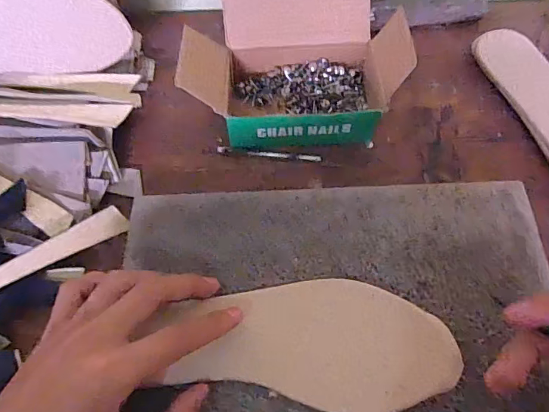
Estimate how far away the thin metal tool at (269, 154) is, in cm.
36.4
